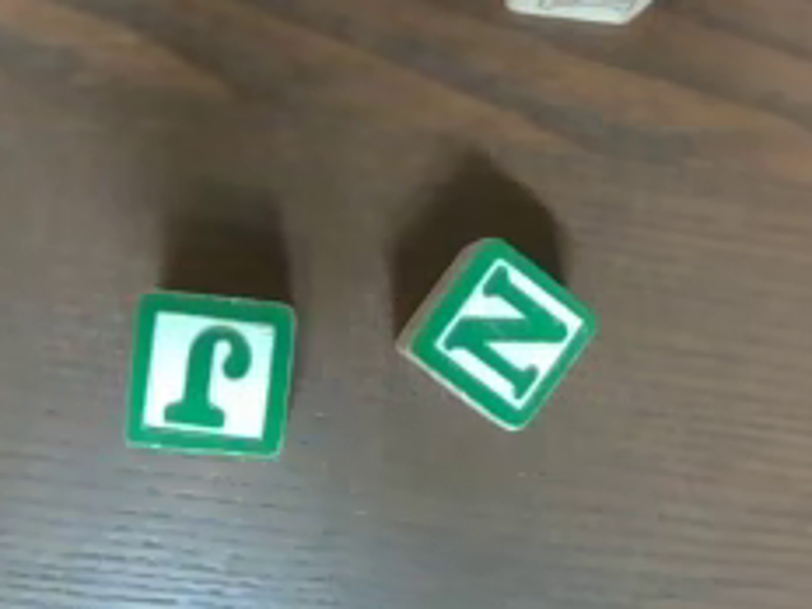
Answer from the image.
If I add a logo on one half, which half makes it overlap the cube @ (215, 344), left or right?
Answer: Left.
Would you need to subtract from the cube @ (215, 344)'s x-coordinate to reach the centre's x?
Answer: No.
